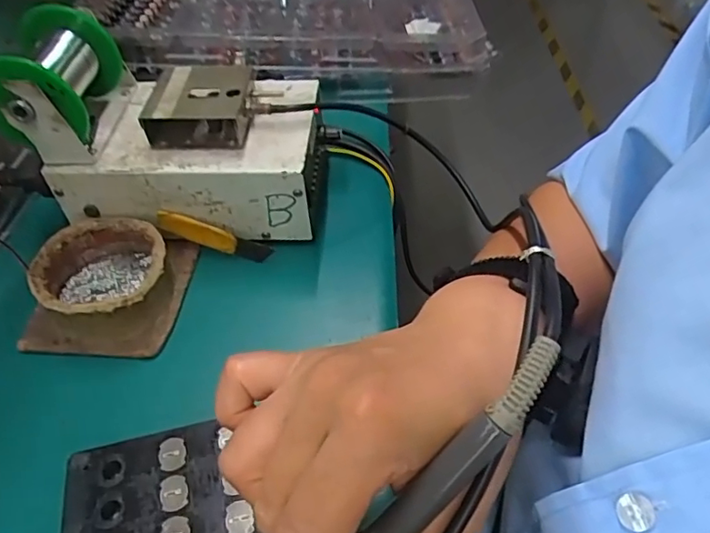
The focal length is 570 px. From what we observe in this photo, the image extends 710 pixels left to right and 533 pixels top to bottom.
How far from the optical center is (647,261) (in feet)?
0.718

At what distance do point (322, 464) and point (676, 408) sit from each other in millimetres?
114

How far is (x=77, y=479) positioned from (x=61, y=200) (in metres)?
0.200

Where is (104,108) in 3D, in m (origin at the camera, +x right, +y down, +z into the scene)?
(-0.186, -0.117, 0.427)

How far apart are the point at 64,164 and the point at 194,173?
0.090 meters

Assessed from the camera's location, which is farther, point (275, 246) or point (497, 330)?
point (275, 246)

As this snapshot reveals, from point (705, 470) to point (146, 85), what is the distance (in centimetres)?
43.5

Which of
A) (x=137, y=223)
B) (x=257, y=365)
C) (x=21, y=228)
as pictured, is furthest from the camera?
(x=21, y=228)

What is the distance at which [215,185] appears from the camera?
1.253 ft

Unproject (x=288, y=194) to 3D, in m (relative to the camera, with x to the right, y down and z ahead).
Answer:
(-0.044, -0.048, 0.384)

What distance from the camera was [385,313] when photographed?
15.06 inches

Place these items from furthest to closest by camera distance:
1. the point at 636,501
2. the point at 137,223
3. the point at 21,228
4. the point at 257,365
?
the point at 21,228, the point at 137,223, the point at 257,365, the point at 636,501

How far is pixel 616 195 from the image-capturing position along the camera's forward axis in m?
0.305

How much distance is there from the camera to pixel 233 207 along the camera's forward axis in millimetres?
396

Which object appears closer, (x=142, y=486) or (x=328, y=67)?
(x=142, y=486)

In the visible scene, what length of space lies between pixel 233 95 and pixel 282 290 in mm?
137

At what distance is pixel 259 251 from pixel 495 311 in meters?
0.212

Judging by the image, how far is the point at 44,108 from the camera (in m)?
0.357

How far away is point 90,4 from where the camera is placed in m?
0.573

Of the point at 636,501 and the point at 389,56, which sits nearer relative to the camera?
the point at 636,501

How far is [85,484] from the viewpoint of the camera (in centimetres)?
29.5

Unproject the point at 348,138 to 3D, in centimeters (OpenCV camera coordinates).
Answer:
(-0.5, -10.2, 46.0)

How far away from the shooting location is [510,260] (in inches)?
11.01
